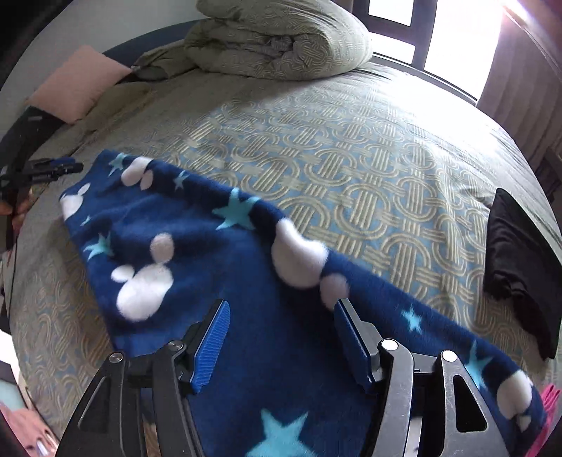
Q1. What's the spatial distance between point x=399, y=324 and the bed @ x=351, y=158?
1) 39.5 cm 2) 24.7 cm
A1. 2

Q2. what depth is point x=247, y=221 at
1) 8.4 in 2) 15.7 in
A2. 1

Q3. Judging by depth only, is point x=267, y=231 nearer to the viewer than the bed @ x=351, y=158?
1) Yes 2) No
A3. 1

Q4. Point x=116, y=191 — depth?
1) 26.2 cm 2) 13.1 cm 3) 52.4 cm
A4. 1

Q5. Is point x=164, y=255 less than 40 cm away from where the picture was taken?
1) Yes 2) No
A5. 1

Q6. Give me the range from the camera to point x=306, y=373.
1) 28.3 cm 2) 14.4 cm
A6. 2

